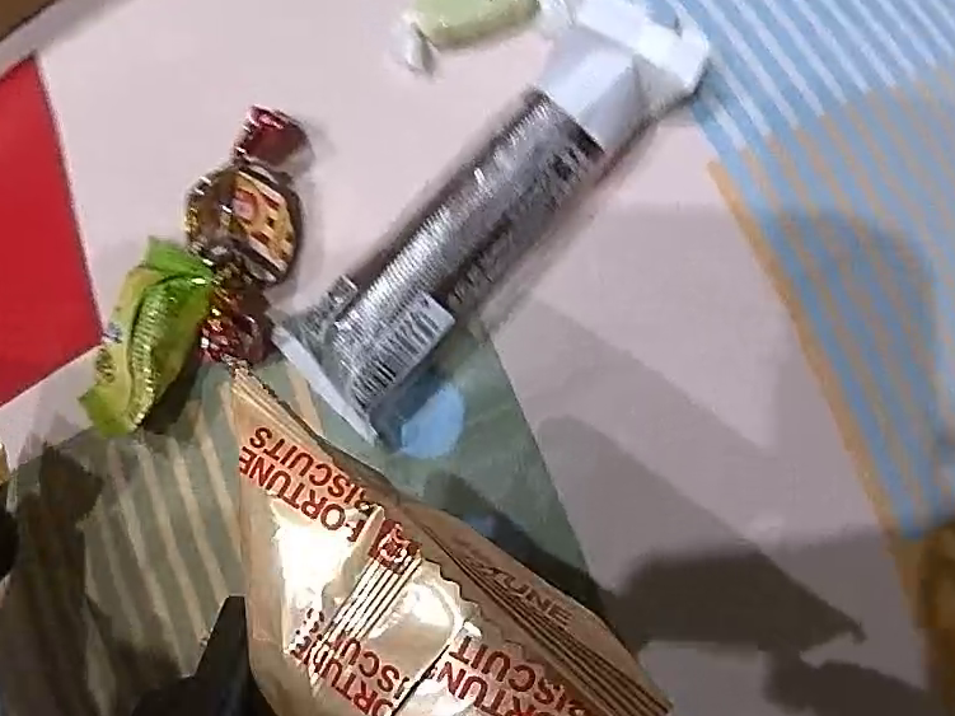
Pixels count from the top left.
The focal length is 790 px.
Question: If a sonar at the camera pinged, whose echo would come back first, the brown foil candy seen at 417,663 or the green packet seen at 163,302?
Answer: the brown foil candy

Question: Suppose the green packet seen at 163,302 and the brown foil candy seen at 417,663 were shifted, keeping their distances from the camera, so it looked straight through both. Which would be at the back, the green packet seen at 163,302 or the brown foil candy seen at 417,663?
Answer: the green packet

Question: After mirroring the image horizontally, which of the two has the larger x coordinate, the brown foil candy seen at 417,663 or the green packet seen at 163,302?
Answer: the green packet

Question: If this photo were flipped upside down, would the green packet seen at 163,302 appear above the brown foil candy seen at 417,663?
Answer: no

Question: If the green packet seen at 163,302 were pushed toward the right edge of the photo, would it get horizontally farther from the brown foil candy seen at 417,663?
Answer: no

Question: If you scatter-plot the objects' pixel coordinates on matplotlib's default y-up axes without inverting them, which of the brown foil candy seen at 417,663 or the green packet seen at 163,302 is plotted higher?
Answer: the brown foil candy

